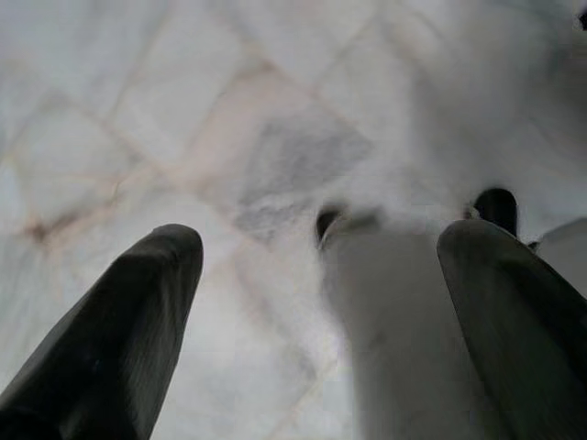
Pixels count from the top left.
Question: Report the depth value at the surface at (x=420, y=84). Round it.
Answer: 59 cm.

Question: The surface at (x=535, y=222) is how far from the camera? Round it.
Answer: 60 cm.

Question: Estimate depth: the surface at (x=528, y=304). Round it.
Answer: 7 cm.

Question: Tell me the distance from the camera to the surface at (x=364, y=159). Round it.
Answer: 60 cm.

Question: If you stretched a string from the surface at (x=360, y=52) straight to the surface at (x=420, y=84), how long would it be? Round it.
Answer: 11 cm.

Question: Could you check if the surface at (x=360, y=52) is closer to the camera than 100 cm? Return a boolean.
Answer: True

